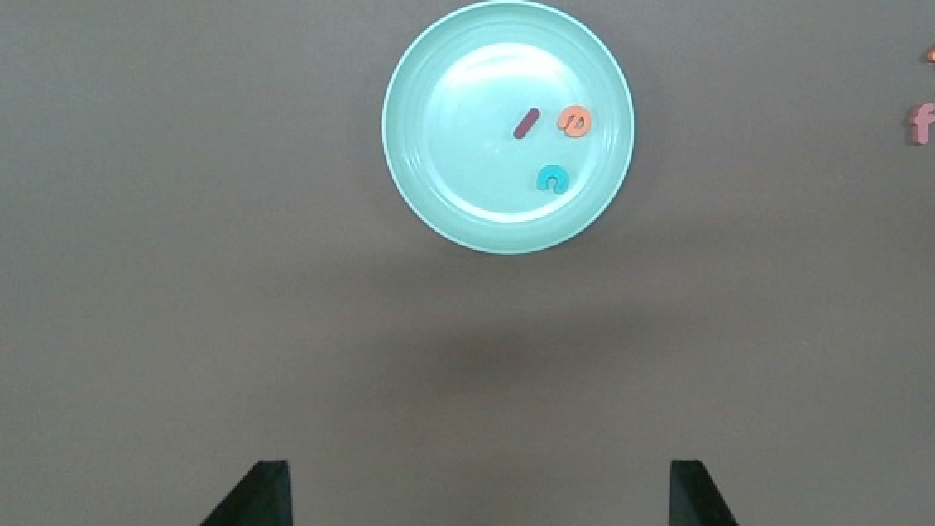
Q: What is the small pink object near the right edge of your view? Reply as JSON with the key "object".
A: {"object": "letter f"}
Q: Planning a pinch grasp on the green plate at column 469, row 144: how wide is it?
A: 19.9 cm
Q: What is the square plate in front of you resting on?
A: The plate is round; it's on a grey surface.
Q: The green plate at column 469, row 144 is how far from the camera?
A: 52.3 cm
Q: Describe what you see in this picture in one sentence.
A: A round turquoise plate holding three small colourful letter-shaped pieces sits on a plain grey surface, with a couple more pieces at the right edge and two dark gripper fingers at the bottom.
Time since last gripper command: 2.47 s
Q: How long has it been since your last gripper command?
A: 2.47 s
